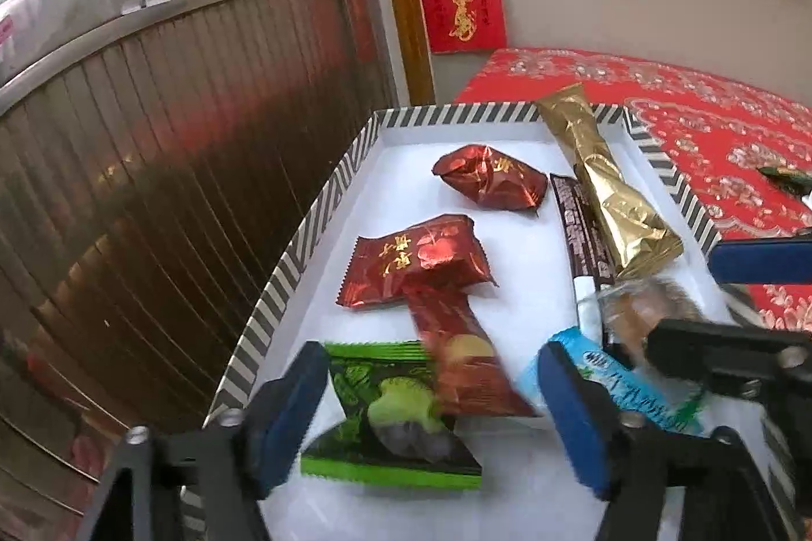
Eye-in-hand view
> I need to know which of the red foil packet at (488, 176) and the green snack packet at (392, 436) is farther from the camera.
As for the red foil packet at (488, 176) and the green snack packet at (392, 436), the farther away is the red foil packet.
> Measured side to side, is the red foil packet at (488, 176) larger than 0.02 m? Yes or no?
yes
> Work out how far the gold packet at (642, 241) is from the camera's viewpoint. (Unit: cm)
The camera sees the gold packet at (642, 241) at a depth of 16.3 cm.
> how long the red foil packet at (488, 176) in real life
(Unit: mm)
Measured along its longest side, the red foil packet at (488, 176) is about 71 mm.
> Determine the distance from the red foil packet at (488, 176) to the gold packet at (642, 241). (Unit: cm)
The distance of the red foil packet at (488, 176) from the gold packet at (642, 241) is about 10.3 cm.
